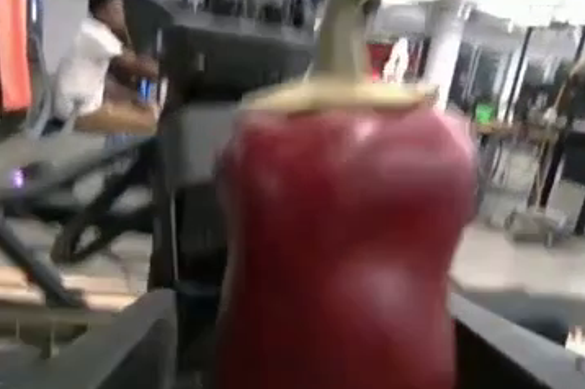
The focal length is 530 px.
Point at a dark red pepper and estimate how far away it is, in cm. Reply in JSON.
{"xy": [340, 254], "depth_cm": 7.7}
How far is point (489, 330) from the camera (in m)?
0.085
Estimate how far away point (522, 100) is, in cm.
448.3
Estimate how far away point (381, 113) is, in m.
0.079
